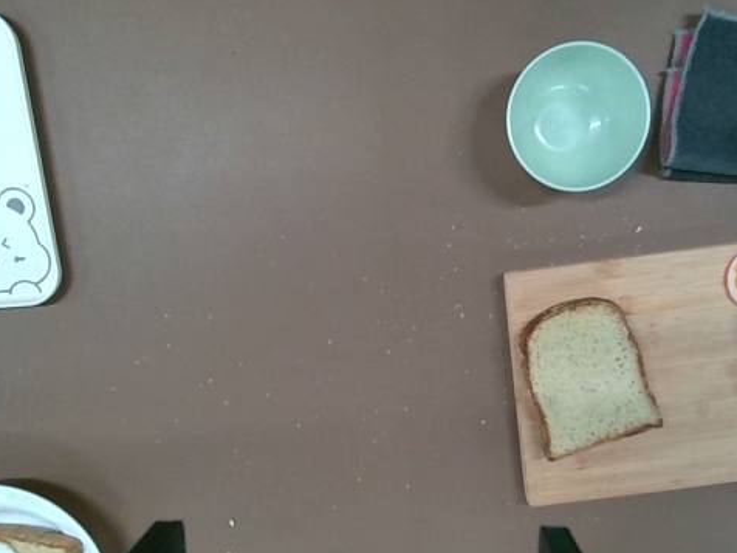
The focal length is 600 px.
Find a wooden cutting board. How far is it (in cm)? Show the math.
Pixel: (697, 338)
Edge pixels: (679, 252), (702, 483)
Apparent size = sqrt((702 - 679)^2 + (483 - 252)^2) = 232 px
Real size ≈ 23.4 cm
Depth = focal length * real size / apparent size = 600 * 23.4 / 232 = 60.5 cm
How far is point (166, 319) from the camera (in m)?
0.58
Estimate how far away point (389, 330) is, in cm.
58.5
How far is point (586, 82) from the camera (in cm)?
51.6
